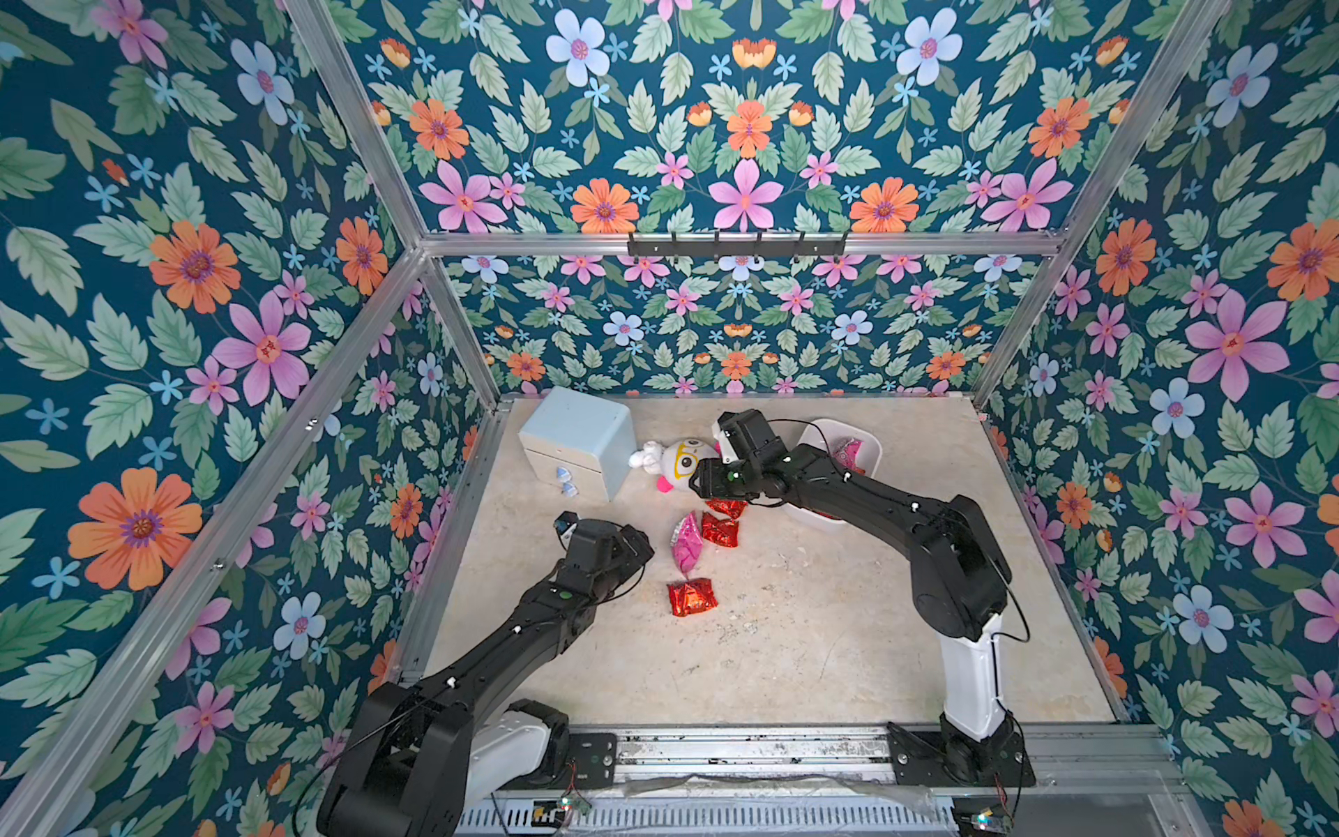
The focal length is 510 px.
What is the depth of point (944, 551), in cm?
51.5
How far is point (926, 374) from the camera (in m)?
1.218
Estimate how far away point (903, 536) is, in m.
0.545
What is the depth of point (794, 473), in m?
0.664
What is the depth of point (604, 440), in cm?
94.6
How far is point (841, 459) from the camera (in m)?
1.013
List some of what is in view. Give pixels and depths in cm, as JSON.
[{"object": "small white plush bunny", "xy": [648, 456], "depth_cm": 105.7}]
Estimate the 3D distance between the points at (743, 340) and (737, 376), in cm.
10.2
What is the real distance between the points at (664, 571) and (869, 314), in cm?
68.3
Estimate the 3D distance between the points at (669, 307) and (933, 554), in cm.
76.4
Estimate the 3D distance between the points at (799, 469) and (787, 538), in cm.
34.8
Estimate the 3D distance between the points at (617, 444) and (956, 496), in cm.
59.4
